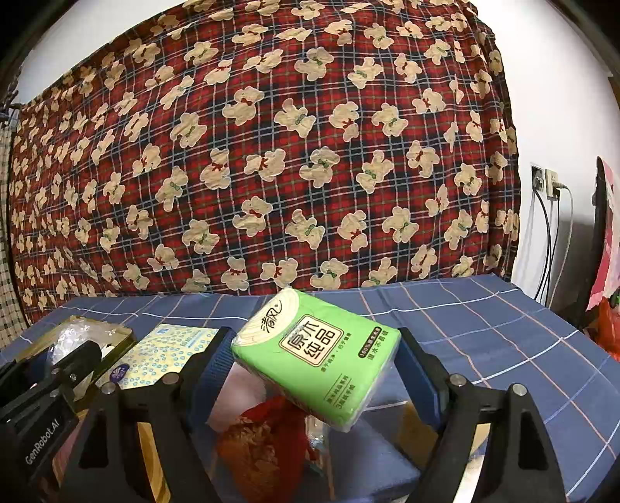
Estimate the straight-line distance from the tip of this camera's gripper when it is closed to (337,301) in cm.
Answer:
29.0

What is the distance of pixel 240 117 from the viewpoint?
1.113 ft

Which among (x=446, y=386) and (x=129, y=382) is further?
(x=129, y=382)

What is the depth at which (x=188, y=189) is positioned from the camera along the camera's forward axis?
37.3 centimetres

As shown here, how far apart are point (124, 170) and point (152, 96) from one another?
167 millimetres

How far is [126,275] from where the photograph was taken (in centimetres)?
41.9

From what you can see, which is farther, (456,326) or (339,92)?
(339,92)

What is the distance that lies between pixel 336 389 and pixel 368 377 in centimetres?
1.3

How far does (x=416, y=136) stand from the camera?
379mm

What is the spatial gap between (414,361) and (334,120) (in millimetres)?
408

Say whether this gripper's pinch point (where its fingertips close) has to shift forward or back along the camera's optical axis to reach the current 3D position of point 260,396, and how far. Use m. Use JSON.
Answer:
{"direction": "forward", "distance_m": 0.034}

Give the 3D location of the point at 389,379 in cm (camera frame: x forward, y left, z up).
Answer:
(22.1, -8.0, -11.8)

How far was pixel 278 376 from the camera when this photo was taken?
0.09 m

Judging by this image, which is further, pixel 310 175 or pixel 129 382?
pixel 310 175

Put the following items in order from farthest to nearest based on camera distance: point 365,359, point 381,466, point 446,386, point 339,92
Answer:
1. point 339,92
2. point 381,466
3. point 365,359
4. point 446,386

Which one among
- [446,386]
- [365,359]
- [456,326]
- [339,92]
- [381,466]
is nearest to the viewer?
[446,386]

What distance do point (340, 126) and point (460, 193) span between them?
11.27 inches

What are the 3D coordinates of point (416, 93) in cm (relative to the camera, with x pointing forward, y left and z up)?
(35.2, -20.9, 34.8)

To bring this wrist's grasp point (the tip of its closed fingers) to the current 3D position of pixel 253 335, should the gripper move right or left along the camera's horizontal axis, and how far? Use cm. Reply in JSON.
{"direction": "left", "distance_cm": 2.8}

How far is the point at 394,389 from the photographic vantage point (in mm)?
206

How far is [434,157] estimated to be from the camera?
383mm

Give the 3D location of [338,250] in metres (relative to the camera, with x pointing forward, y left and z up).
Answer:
(0.448, -0.049, 0.031)

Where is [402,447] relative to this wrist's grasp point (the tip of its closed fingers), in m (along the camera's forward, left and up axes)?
(0.005, -0.068, -0.102)

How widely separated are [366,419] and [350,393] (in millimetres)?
135

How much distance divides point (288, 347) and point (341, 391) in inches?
1.19

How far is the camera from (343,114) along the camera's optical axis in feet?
1.19

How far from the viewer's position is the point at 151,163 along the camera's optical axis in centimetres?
34.3
